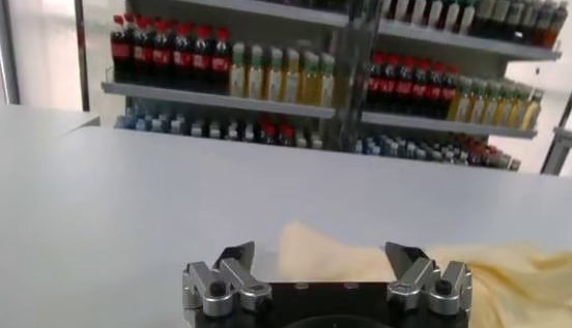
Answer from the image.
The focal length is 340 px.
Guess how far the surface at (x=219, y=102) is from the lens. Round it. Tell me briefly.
4 feet from the camera.

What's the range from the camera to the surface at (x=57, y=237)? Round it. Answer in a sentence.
It's 1 foot away.

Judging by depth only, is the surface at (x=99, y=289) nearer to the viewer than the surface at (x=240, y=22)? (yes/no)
Yes

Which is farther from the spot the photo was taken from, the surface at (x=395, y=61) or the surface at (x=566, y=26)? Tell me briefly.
the surface at (x=566, y=26)

